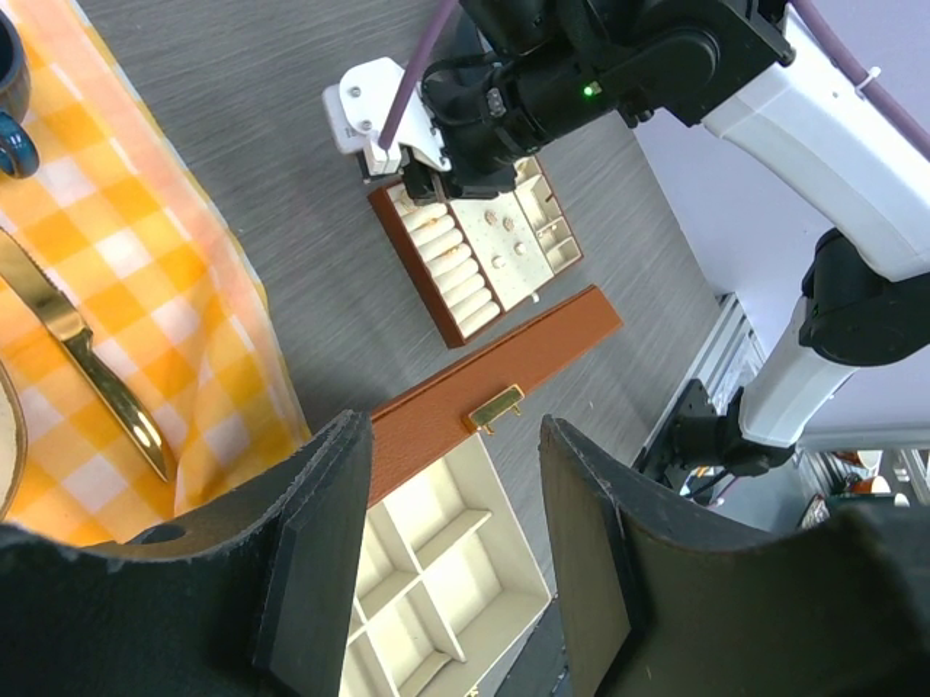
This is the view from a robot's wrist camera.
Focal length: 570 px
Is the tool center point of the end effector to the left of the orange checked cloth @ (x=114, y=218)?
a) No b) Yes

a) No

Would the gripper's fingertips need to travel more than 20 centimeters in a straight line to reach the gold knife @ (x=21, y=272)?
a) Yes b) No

a) Yes

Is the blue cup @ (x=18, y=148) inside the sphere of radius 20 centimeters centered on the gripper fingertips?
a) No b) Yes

a) No

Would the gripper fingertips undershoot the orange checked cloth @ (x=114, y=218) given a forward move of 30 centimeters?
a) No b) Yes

a) No

